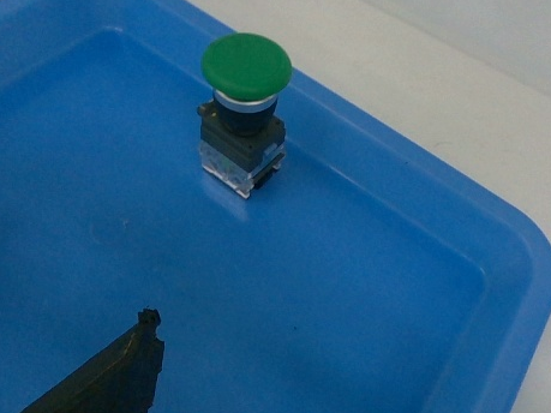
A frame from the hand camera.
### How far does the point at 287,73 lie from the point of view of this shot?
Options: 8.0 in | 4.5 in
8.0 in

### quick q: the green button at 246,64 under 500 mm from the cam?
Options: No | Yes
Yes

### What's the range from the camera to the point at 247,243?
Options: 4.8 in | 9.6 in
9.6 in

